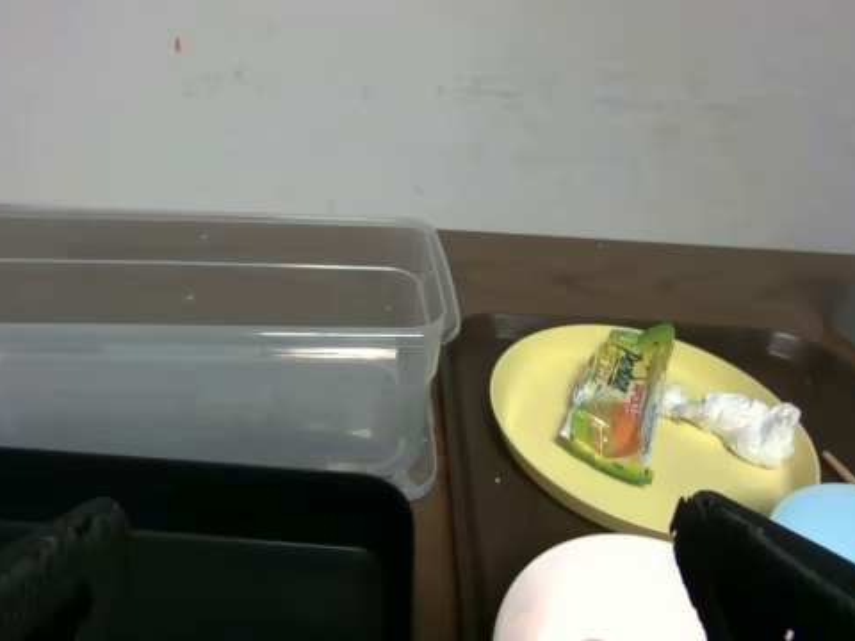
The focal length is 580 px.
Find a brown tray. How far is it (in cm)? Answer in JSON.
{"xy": [512, 522], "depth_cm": 29.6}
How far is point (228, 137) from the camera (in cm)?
57.6
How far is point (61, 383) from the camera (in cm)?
27.1
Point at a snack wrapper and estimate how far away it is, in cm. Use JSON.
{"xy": [606, 433], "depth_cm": 34.3}
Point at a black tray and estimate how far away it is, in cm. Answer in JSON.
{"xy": [275, 545], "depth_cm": 27.6}
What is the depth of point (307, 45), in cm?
53.0
